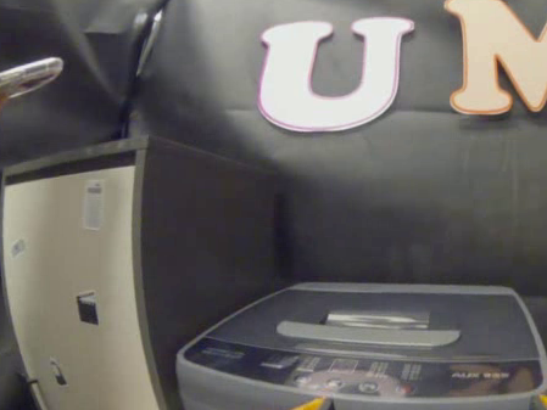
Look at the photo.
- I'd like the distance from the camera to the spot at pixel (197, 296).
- 46.1 centimeters.
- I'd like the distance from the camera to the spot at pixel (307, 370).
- 34.3 centimeters.
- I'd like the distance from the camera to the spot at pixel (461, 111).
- 60.7 centimeters.
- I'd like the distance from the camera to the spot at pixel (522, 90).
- 57.0 centimeters.
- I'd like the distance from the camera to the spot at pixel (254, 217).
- 61.6 centimeters.
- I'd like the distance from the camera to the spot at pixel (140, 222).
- 36.8 centimeters.
